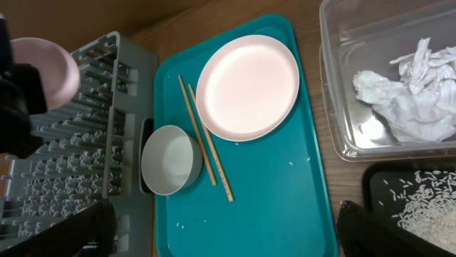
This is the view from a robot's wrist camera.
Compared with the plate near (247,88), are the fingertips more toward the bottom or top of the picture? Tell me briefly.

The fingertips are closer to the bottom edge than the plate near (247,88).

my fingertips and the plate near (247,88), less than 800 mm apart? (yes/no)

Yes

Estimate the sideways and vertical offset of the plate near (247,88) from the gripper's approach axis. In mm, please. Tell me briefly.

Move 36 mm right and 34 mm down.

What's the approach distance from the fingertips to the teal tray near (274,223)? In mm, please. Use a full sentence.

Depth-wise, along the approach, the teal tray lies in front of the fingers by 179 mm.

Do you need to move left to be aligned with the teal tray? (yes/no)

No

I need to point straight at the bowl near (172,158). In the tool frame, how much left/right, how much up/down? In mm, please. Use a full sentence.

It's 107 mm left and 171 mm down in the gripper's frame.

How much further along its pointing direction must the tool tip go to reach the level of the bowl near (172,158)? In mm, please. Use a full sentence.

Counting only the direction the gripper points, the bowl near (172,158) is ahead of the jaw tips by 315 mm.

